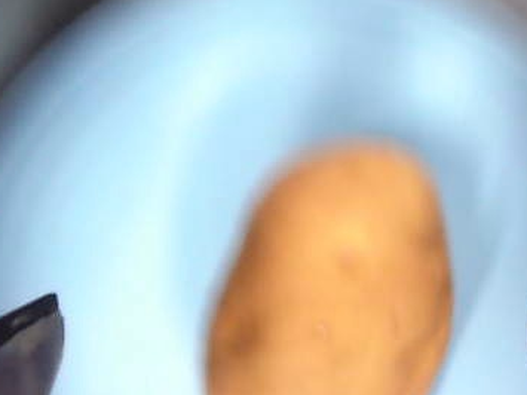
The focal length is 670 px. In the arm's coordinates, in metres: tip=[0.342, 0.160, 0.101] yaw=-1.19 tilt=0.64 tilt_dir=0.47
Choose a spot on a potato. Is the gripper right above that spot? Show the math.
Potato: pixel (331, 320)
Where the gripper would land: (305, 321)
Error right in the picture ≈ 0.005 m
Error up in the picture ≈ 0.000 m
Picture right, in the arm's axes = (cos(yaw), sin(yaw)) = (cos(-1.19), sin(-1.19)) = (0.372, -0.928)
Picture up, in the arm's axes = (-sin(yaw), cos(yaw)) = (0.928, 0.372)
Move = error right * picture right + error up * picture up = 0.005 * (0.372, -0.928) + 0.000 * (0.928, 0.372) = (0.002, -0.005) m
New position = tip + move = (0.342, 0.160) + (0.002, -0.005) = (0.344, 0.155) m
Length of the move = sqrt(0.002^2 + (-0.005)^2) = 0.005 m
Lined up (within 0.02 m)? 0.005 < 0.02, so yes
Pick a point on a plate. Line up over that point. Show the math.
Plate: pixel (109, 201)
Where the gripper would land: (305, 321)
Error right in the picture ≈ -0.068 m
Error up in the picture ≈ 0.041 m
Picture right, in the arm's axes = (cos(yaw), sin(yaw)) = (cos(-1.19), sin(-1.19)) = (0.372, -0.928)
Picture up, in the arm's axes = (-sin(yaw), cos(yaw)) = (0.928, 0.372)
Move = error right * picture right + error up * picture up = -0.068 * (0.372, -0.928) + 0.041 * (0.928, 0.372) = (0.013, 0.078) m
New position = tip + move = (0.342, 0.160) + (0.013, 0.078) = (0.355, 0.238) m
Length of the move = sqrt(0.013^2 + 0.078^2) = 0.079 m
Already lined up (within 0.02 m)? 0.079 >= 0.02, so no
